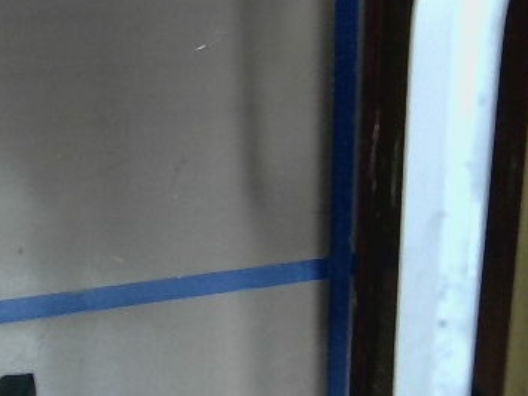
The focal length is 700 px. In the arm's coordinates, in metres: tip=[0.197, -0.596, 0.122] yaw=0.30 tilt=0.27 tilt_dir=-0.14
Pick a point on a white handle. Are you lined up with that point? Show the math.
White handle: at (445, 189)
Going straight down, the gripper lands at: (127, 176)
Error right in the picture ≈ 0.036 m
Error up in the picture ≈ 0.042 m
Picture right, in the arm's axes = (cos(yaw), sin(yaw)) = (cos(0.30), sin(0.30)) = (0.955, 0.296)
Picture up, in the arm's axes = (-sin(yaw), cos(yaw)) = (-0.296, 0.955)
Move = error right · picture right + error up · picture up = 0.036 · (0.955, 0.296) + 0.042 · (-0.296, 0.955) = (0.022, 0.051) m
Target = tip + move = (0.197, -0.596) + (0.022, 0.051) = (0.219, -0.545) m
Length of the move = √(0.022² + 0.051²) = 0.056 m
Lined up (within 0.02 m)? 0.056 ≥ 0.02, so no
